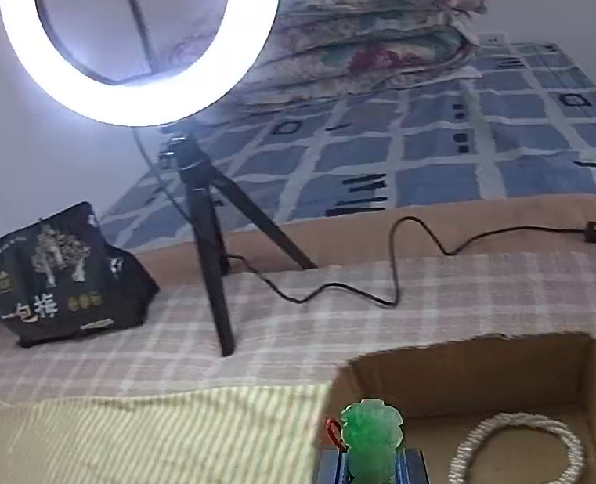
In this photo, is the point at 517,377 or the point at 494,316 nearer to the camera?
the point at 517,377

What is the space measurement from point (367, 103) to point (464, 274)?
0.680m

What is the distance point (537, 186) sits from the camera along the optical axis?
553 mm

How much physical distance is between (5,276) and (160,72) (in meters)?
0.362

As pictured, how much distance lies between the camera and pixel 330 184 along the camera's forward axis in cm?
71.7

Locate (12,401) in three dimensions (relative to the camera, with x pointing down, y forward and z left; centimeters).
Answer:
(16.8, 48.6, 35.1)

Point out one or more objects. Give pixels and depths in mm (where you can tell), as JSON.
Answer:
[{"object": "yellow striped cloth", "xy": [106, 468], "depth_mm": 358}, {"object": "thick white bead necklace", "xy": [518, 464]}, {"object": "green pendant", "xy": [372, 457], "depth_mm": 115}]

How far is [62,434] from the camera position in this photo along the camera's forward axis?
16.25 inches

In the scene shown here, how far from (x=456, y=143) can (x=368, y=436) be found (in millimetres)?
690

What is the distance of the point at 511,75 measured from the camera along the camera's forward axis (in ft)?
3.321

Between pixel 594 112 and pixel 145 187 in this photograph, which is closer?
pixel 594 112

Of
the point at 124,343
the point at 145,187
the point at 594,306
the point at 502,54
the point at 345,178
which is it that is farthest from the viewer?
the point at 502,54

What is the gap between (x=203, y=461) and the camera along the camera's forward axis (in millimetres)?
335

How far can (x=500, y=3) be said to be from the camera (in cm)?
128.0

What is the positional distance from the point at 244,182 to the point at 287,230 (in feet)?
0.795

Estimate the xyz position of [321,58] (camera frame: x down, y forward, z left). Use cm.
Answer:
(-43.3, 107.7, -4.2)

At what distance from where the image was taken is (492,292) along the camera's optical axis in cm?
39.6

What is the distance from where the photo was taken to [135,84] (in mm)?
377
